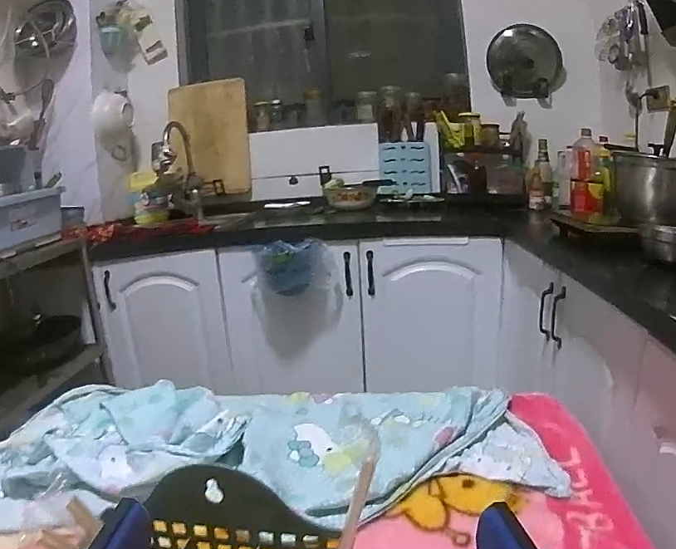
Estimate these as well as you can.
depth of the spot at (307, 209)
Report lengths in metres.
1.77 metres
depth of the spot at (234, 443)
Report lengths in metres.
0.54 metres
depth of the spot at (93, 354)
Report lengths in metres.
1.45 metres
